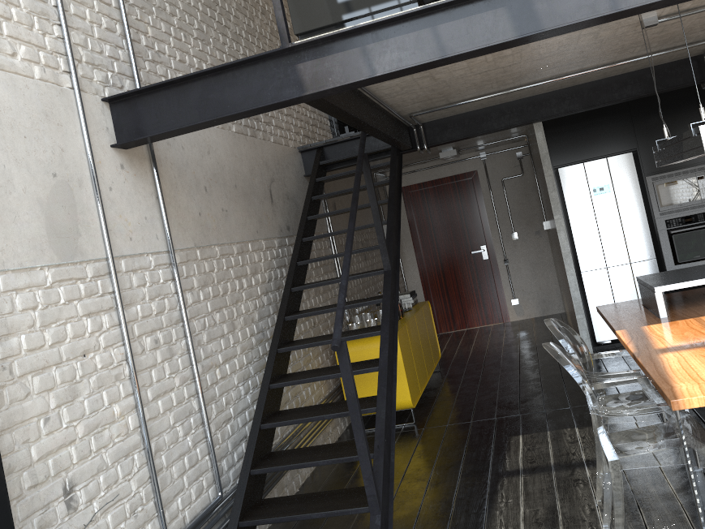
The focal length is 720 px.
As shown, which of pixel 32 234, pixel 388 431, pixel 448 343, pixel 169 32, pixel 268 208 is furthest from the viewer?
pixel 448 343

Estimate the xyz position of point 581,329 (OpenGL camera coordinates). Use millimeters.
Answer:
(2244, -636, -7137)

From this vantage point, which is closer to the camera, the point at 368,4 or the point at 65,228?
the point at 65,228

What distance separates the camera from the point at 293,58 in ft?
10.7

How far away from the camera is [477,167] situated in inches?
405

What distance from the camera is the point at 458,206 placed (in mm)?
10415

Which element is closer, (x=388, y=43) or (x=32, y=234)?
(x=32, y=234)

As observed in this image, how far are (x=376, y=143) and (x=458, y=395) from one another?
7.94ft

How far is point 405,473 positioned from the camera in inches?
192

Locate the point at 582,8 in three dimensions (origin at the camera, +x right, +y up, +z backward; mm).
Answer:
(960, 1070, -2954)

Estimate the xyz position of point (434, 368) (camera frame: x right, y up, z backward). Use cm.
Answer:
(83, -106, -741)

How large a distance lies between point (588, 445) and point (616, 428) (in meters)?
0.33

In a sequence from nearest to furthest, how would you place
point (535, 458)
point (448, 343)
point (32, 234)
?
point (32, 234)
point (535, 458)
point (448, 343)

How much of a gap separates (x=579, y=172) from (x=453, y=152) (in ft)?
7.09

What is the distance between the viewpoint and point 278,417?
161 inches

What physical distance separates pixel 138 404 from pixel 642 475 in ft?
8.86

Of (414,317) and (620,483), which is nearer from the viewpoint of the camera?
(620,483)

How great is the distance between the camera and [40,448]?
2.61m

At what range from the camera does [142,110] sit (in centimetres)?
344

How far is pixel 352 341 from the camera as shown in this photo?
19.8 ft

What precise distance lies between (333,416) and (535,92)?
11.4 feet

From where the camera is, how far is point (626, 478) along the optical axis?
159 inches

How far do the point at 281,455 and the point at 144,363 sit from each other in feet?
3.20
